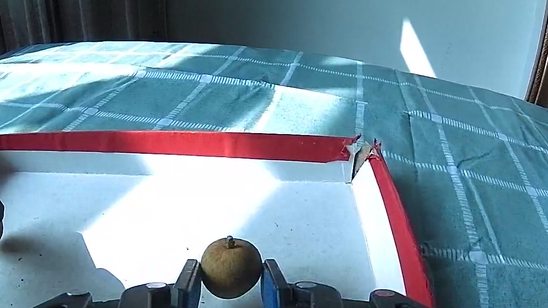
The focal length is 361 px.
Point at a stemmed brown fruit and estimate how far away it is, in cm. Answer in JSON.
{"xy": [231, 268], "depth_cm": 13.4}
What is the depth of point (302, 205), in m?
0.238
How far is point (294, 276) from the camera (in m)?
0.192
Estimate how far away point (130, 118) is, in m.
0.352
